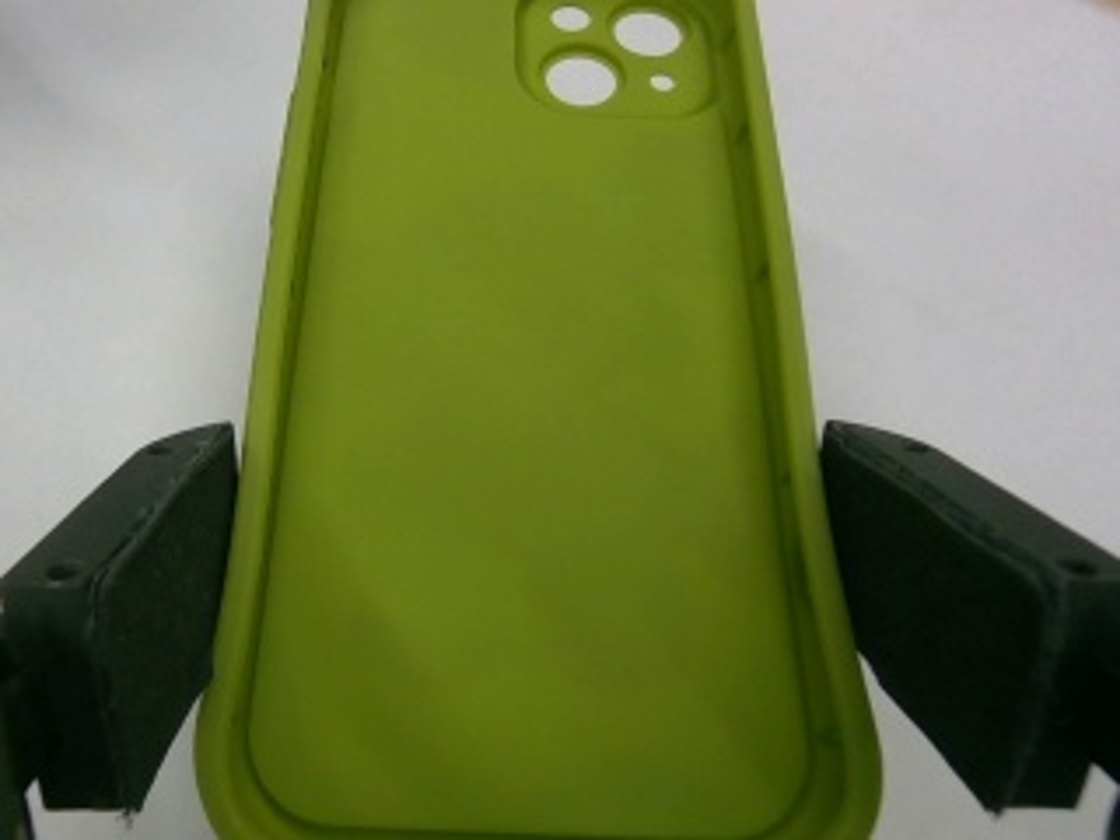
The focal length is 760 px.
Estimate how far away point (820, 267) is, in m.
0.192
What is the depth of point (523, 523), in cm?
8.6
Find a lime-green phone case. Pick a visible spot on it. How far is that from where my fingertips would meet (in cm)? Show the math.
Where the fingertips would meet: pixel (520, 463), depth ≈ 11.2 cm
Lime-green phone case: pixel (537, 649), depth ≈ 8.1 cm
Ahead = object depth - fingertip depth = 8.1 - 11.2 = -3.1 cm
Right of the fingertips ≈ -0.1 cm
Down from the fingertips ≈ 1.8 cm
Total distance = √(ahead² + right² + down²) = √((-3.1)² + (-0.1)² + 1.8²) = 3.6 cm
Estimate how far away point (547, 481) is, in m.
0.088
